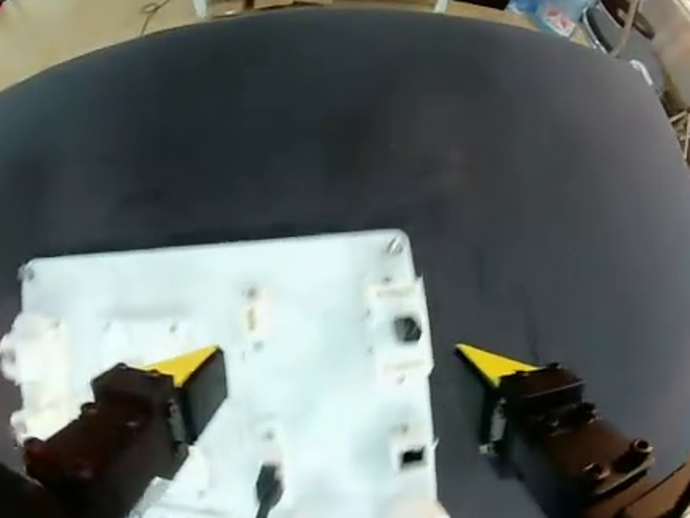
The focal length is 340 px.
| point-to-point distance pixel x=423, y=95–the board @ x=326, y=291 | 164 millimeters |
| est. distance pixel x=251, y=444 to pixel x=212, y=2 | 1557 millimeters |
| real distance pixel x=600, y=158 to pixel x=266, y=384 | 330 millimeters |
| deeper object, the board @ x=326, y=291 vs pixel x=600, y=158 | pixel x=600, y=158 |
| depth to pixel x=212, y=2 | 1028 millimeters |
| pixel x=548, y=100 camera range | 241 millimeters |
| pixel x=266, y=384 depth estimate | 178 millimeters |
